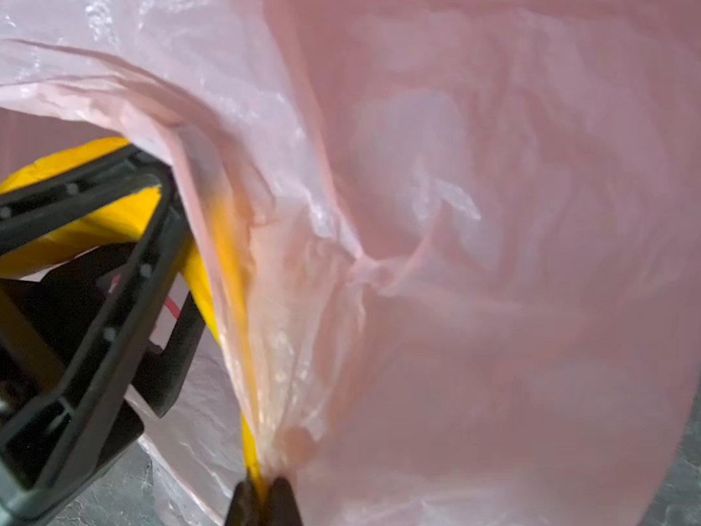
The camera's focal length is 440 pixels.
(1) what depth is the spot at pixel <73, 16> at
Solution: 10.2 cm
(2) Estimate how far from the lens the spot at pixel <31, 510> is.
Solution: 7.5 cm
(3) Report the depth value at the spot at pixel <112, 515>.
Solution: 29.5 cm
(4) What's the range from the camera to the spot at pixel <127, 376>?
Solution: 9.4 cm
